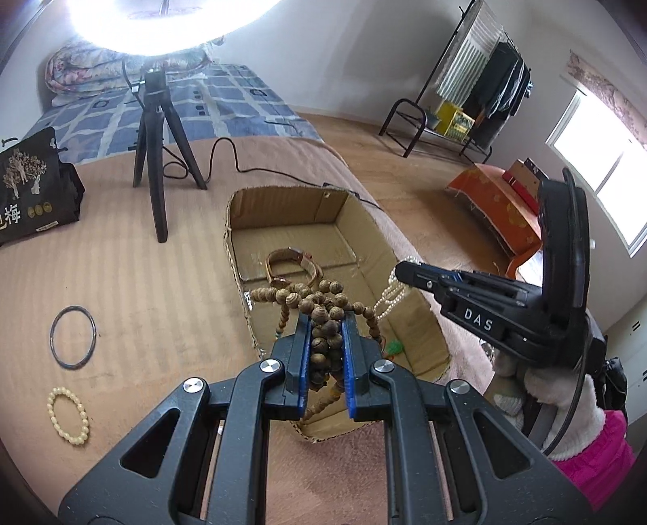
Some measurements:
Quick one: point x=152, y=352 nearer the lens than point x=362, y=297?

Yes

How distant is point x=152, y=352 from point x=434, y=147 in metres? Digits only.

2.702

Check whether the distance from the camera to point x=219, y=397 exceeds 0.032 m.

Yes

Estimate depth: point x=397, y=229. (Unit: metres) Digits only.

0.449

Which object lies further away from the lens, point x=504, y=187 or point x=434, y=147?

point x=434, y=147

